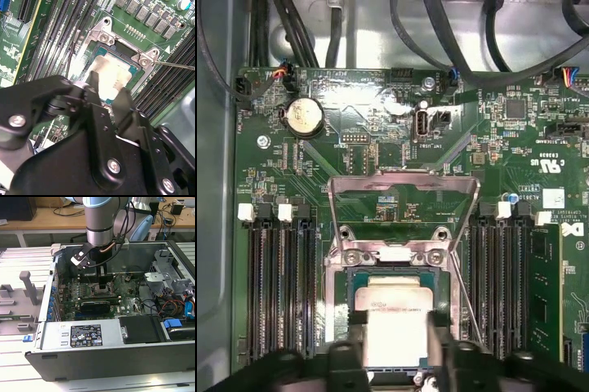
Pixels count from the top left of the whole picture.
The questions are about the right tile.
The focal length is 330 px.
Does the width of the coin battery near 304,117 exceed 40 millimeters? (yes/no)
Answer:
No.
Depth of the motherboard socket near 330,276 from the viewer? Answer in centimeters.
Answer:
18.3 centimeters.
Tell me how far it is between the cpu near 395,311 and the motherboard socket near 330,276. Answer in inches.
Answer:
1.6 inches.
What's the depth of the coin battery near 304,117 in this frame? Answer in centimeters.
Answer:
18.2 centimeters.
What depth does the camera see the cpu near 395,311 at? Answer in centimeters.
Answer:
17.7 centimeters.
